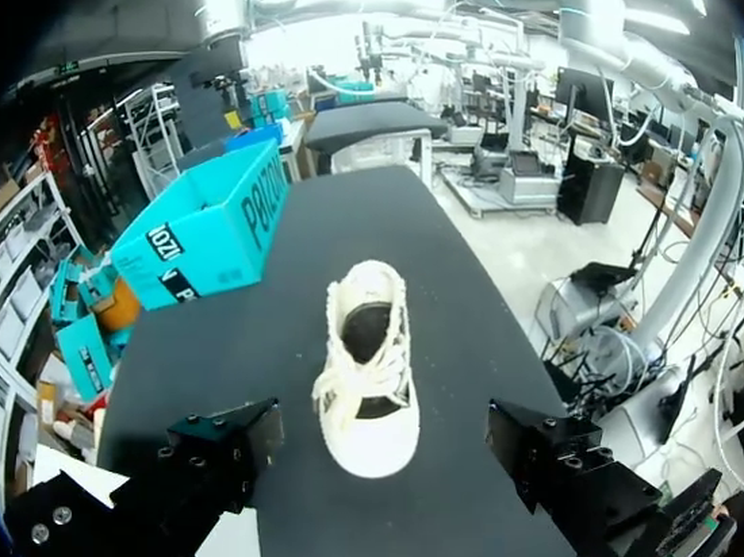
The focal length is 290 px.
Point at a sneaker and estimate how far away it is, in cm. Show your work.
Pixel: (368, 380)
Opposite edges: (320, 375), (410, 365)
Size in the image = √((410 - 320)² + (375 - 365)²) = 91 px
True size ≈ 8.1 cm
Depth = focal length × true size / size in the image = 290 × 8.1 / 91 = 25.8 cm
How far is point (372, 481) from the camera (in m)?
0.24
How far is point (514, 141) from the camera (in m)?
1.79
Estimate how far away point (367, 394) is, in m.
0.24
